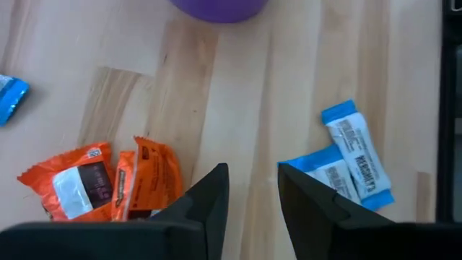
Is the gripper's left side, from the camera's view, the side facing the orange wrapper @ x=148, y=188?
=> yes
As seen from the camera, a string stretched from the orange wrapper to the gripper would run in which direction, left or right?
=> right
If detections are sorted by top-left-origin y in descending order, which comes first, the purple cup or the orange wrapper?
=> the orange wrapper
